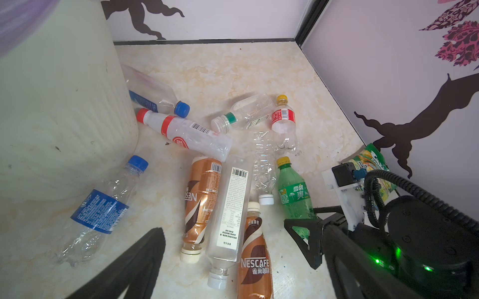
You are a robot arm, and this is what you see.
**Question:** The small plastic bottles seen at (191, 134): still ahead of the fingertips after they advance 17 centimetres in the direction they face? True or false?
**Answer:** True

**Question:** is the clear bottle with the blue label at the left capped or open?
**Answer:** it's capped, with a blue cap on.

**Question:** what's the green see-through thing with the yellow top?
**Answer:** a plastic bottle

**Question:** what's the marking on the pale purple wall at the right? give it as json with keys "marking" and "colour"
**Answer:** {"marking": "tree branch with blossom", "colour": "dark brown and pink"}

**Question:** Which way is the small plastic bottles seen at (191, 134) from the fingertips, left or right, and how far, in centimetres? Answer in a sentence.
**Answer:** The side-to-side move that centers the gripper on the small plastic bottles seen at (191, 134) is 9.6 centimetres left.

